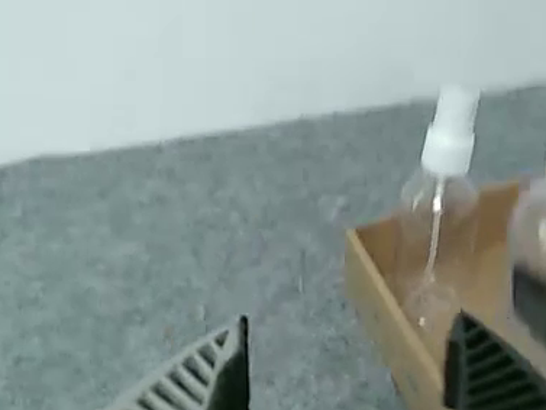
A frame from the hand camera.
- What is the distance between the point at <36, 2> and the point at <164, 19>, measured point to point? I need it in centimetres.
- 8.8 cm
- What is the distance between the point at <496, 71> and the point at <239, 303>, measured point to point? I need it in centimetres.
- 35.5 cm
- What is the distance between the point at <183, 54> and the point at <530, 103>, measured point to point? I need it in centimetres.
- 29.0 cm
